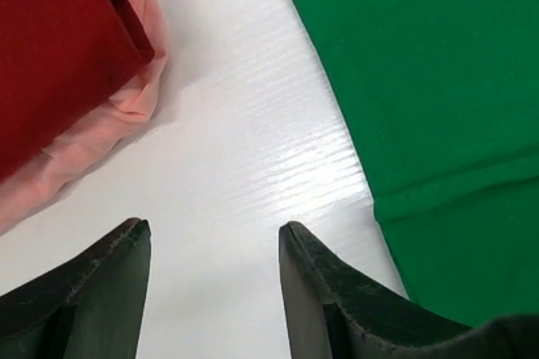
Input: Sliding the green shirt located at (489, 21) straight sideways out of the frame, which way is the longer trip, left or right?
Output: Left
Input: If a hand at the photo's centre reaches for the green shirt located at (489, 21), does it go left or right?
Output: Right
